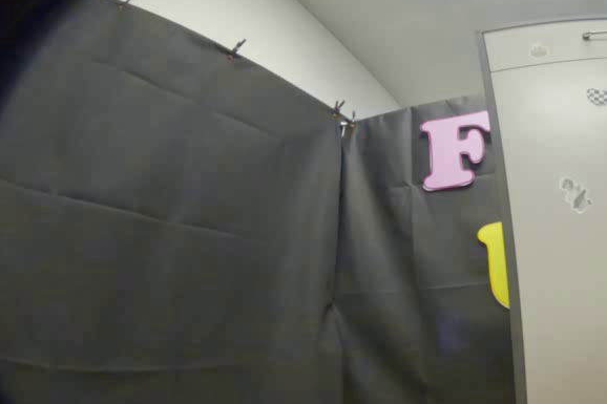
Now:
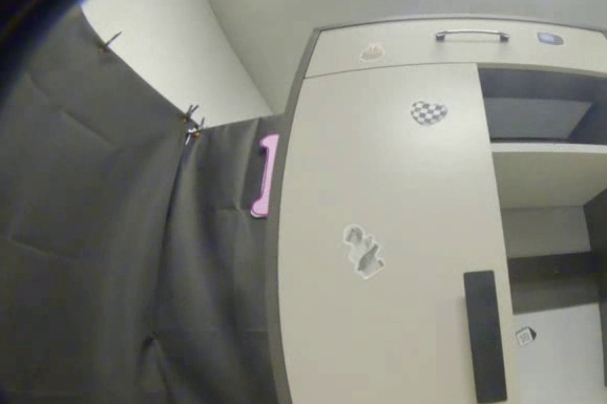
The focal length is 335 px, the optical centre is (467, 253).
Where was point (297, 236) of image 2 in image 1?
[524, 187]
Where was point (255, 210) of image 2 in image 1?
[429, 185]
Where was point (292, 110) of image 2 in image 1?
[491, 99]
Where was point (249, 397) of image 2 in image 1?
[424, 349]
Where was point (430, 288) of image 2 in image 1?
out of view
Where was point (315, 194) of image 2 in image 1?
[532, 157]
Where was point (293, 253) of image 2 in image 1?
[522, 199]
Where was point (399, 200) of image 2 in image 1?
[596, 160]
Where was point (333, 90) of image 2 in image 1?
[521, 82]
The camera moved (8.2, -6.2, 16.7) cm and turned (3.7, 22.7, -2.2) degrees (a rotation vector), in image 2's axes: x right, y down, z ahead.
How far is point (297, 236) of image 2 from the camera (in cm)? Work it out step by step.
In image 1: (524, 187)
Lens distortion: too large to triangulate
Estimated depth ≈ 35.3 cm
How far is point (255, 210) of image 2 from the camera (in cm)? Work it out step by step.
In image 1: (429, 185)
Lens distortion: too large to triangulate
Estimated depth ≈ 92.2 cm
